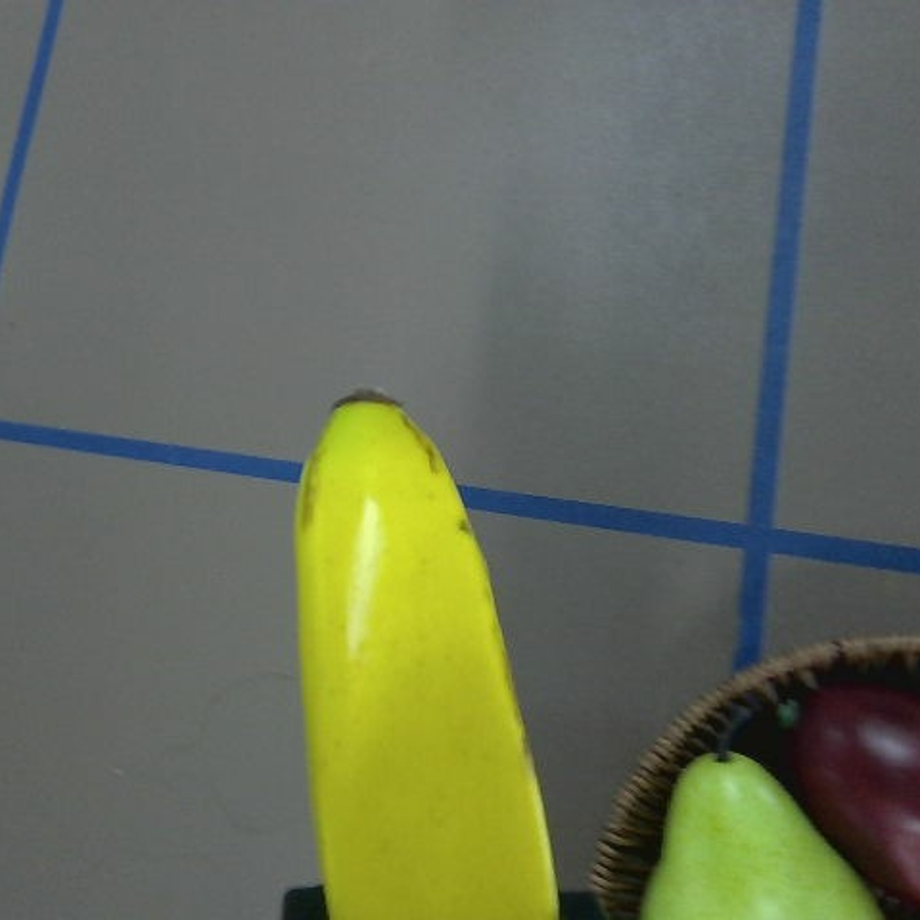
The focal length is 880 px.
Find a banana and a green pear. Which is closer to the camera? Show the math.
Banana: at (430, 819), depth ≈ 13.9 cm
Green pear: at (744, 857), depth ≈ 28.9 cm
Compare the depths: 13.9 < 28.9
Closer: banana
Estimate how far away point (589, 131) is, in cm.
41.2
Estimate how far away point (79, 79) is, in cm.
50.3
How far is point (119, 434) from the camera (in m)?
0.458
